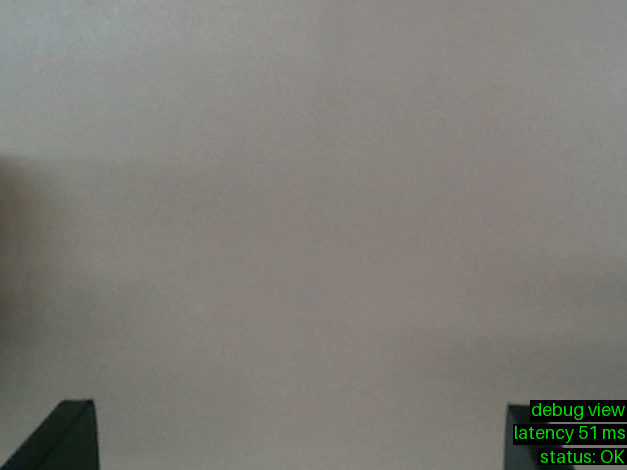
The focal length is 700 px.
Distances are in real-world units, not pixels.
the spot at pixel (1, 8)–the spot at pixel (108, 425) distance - 37.0 cm
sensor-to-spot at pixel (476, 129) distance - 56.3 cm
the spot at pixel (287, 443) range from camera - 63.0 cm
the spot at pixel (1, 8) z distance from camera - 57.4 cm
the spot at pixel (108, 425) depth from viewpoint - 64.0 cm
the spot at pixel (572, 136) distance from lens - 55.7 cm
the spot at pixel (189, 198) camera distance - 59.3 cm
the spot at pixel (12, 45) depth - 57.9 cm
